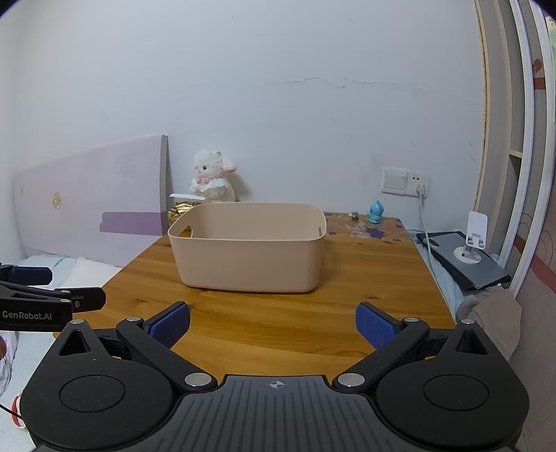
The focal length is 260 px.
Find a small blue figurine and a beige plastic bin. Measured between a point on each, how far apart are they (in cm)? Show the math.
Small blue figurine: pixel (376, 211), depth: about 80.2 cm
Beige plastic bin: pixel (248, 245), depth: about 43.2 cm
Offset across the image: about 38.9 cm
Depth offset = 80.2 - 43.2 = 37.0 cm
Distance = sqrt(offset across the image^2 + depth offset^2) = sqrt(38.9^2 + 37.0^2) = 53.7 cm
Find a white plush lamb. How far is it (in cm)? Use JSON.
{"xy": [210, 180], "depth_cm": 82.2}
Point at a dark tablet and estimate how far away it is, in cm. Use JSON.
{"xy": [489, 274], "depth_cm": 57.8}
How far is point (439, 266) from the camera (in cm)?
68.0
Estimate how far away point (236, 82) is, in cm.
76.8
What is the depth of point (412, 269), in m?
0.56
